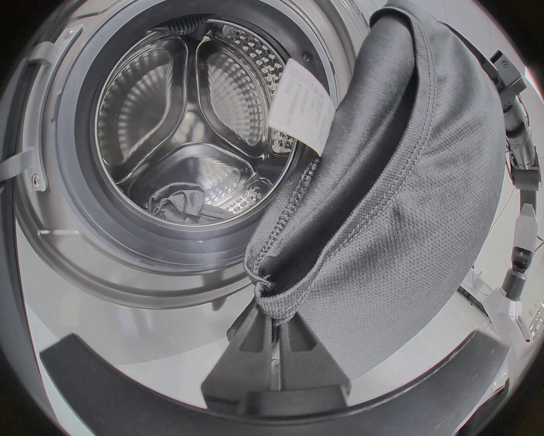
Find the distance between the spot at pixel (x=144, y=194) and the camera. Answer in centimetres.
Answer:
31.1 cm
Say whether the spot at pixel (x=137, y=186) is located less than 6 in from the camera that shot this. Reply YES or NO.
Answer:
NO
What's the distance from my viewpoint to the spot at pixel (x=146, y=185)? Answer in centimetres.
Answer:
30.6 cm
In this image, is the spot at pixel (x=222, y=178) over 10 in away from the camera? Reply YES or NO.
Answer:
YES
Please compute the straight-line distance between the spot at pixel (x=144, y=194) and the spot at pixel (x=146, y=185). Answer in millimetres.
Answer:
26 mm
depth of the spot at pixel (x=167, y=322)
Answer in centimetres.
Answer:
16.0 cm
